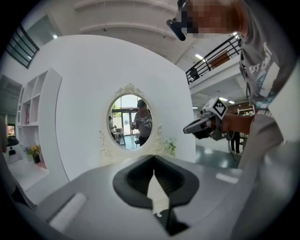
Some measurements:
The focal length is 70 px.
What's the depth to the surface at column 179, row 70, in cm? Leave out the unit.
96.1
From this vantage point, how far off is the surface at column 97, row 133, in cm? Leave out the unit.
59.3
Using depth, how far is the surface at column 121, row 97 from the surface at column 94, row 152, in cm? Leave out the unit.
64.2
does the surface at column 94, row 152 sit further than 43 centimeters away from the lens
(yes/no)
Yes
